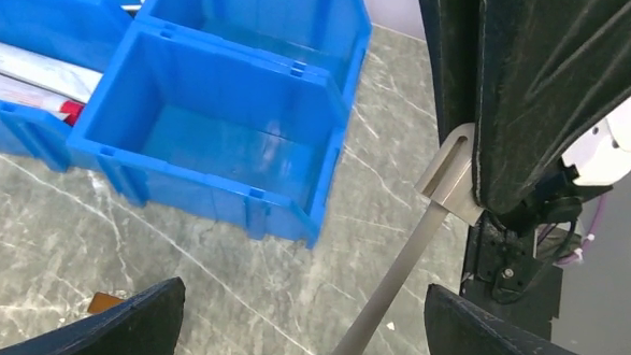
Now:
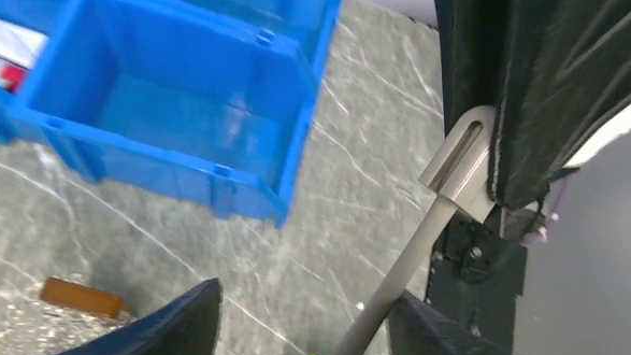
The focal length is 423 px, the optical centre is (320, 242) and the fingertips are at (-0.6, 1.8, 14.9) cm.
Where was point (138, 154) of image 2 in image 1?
[179, 178]
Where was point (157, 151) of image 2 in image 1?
[197, 175]
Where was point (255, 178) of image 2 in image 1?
[287, 199]
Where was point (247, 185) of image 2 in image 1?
[280, 207]
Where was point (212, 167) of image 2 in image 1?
[247, 190]
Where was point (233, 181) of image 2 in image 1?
[267, 202]
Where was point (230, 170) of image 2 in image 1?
[264, 192]
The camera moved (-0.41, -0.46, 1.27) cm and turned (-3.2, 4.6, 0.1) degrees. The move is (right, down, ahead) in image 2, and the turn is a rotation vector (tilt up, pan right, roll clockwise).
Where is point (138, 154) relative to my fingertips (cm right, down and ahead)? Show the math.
Match in image 1: (179, 178)
Lens distortion: small
Corrected for the turn = (179, 178) rotated by (3.2, -4.6, -0.1) degrees = (138, 151)
Parallax in y = 151 − 154 = -3 px, too small to triangulate
Depth by eye ≈ 34.6 cm
Right of the camera ≈ -15.0 cm
Down from the camera ≈ -7.3 cm
From the fingertips = (right, down, depth) − fingertips = (-15.0, -7.3, 34.6) − (-0.6, 1.8, 14.9) = (-14.4, -9.1, 19.7) cm
Between the fingers? no
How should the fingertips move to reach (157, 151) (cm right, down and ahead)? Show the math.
Match in image 1: (197, 175)
Lens distortion: small
Corrected for the turn = (197, 175) rotated by (3.2, -4.6, -0.1) degrees = (158, 149)
Parallax in y = 149 − 151 = -2 px, too small to triangulate
Depth by eye ≈ 34.6 cm
Right of the camera = (x − centre x) × depth / focal length = (157 − 320) × 34.6 / 423 = -13.3 cm
Down from the camera = (y − centre y) × depth / focal length = (151 − 242) × 34.6 / 423 = -7.4 cm
From the fingertips = (right, down, depth) − fingertips = (-13.3, -7.4, 34.6) − (-0.6, 1.8, 14.9) = (-12.7, -9.2, 19.7) cm
Between the fingers? no
